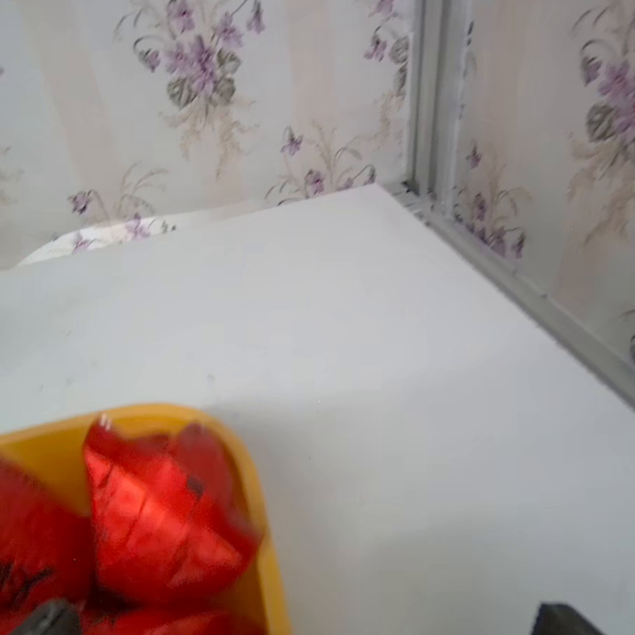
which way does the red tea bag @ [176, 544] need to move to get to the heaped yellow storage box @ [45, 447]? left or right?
left

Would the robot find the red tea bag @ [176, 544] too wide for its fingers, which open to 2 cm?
yes

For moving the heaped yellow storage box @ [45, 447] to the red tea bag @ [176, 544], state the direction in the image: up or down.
down

